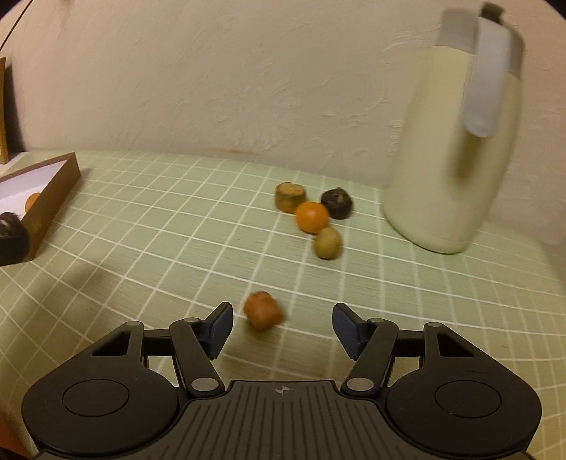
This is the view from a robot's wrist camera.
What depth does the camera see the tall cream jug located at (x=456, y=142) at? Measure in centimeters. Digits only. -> 18.3
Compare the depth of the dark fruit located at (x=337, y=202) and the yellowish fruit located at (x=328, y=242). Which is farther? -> dark fruit
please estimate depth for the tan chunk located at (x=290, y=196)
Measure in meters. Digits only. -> 0.282
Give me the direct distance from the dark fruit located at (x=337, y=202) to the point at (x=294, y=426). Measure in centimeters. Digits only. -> 25.8
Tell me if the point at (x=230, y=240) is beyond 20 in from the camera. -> no
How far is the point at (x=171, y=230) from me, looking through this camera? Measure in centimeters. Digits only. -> 26.1
